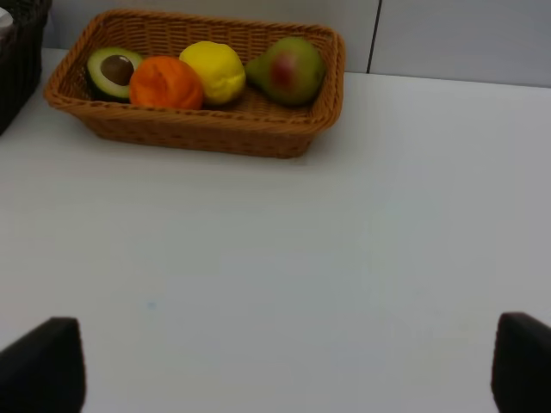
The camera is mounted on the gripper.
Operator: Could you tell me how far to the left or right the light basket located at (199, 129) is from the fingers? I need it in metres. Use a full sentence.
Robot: The lateral move that lines the hand up with the light basket located at (199, 129) is 0.074 metres left.
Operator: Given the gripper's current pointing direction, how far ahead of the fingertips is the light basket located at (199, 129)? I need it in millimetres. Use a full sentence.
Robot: The along-axis distance from the fingertips to the light basket located at (199, 129) works out to 387 millimetres.
